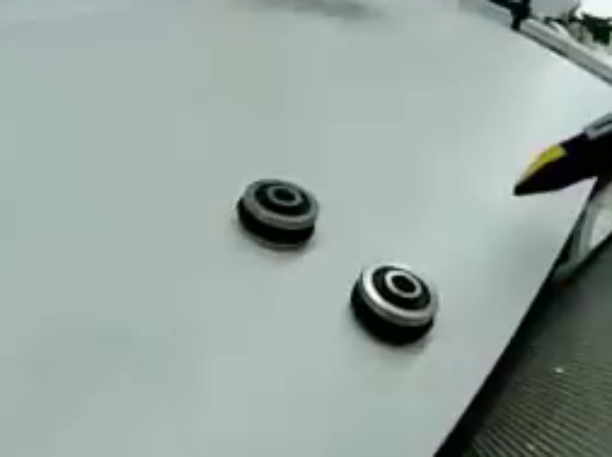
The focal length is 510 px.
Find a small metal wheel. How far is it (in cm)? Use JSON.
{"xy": [393, 303], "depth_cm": 24.3}
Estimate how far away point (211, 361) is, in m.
0.206
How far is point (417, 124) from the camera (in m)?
0.480
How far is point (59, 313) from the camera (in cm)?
19.9
